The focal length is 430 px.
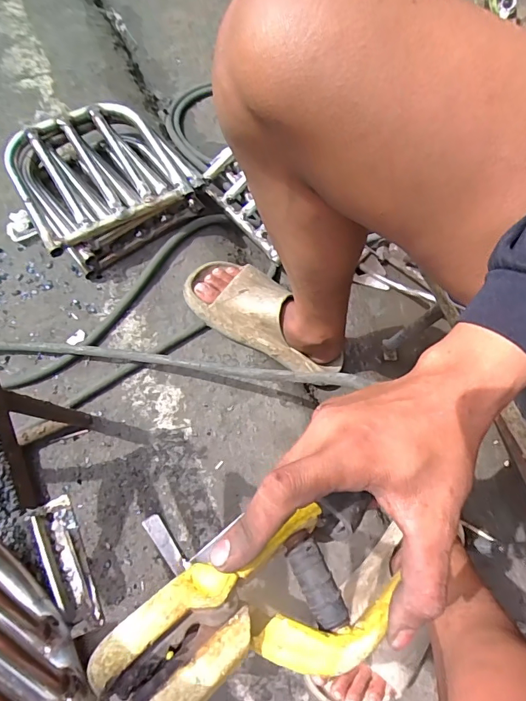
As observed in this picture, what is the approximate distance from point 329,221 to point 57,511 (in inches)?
13.63

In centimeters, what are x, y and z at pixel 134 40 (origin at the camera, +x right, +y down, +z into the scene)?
(-30.8, -74.3, 103.9)

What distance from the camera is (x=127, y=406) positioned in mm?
648

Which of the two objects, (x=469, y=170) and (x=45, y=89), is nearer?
(x=469, y=170)

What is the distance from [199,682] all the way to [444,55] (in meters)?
0.342

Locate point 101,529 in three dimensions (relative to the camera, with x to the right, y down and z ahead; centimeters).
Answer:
(-22.3, 24.9, 58.6)

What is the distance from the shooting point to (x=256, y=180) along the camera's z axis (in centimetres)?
36.5

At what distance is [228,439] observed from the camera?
0.647 m

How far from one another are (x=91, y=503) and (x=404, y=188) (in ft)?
1.839

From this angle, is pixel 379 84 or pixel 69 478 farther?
pixel 69 478

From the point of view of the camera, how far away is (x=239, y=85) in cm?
27.3

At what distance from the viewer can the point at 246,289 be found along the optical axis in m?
0.671

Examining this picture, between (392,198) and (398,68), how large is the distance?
3.09 inches

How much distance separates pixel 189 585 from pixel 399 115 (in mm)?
283

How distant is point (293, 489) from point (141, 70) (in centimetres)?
112.6

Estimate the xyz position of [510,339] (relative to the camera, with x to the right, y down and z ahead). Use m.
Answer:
(0.142, -0.006, 0.243)

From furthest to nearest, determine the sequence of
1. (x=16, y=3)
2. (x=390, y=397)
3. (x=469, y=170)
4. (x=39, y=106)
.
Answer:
(x=16, y=3)
(x=39, y=106)
(x=469, y=170)
(x=390, y=397)

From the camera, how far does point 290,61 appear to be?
245 millimetres

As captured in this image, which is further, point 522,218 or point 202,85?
point 202,85

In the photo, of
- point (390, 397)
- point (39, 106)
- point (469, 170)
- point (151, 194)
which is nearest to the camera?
point (390, 397)

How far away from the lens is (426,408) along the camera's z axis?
0.238 m

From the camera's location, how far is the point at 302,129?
10.76 inches

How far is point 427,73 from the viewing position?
25.3 centimetres
